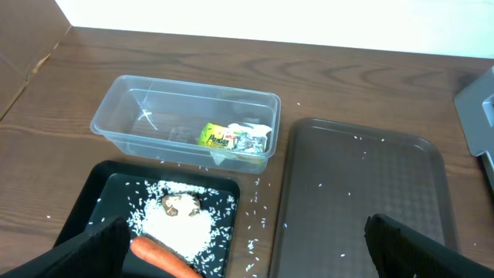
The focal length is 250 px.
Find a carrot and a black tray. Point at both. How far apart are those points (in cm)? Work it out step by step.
Carrot: pixel (150, 252), depth ≈ 39.3 cm
Black tray: pixel (388, 171), depth ≈ 48.7 cm
Difference in the image plane ≈ 44.4 cm
Depth difference = 48.7 − 39.3 = 9.4 cm
Straight-line distance = √(difference in the image plane² + depth difference²) = √(44.4² + 9.4²) = 45.4 cm
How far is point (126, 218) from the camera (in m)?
0.439
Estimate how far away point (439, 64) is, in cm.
63.8
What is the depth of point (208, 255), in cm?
41.0
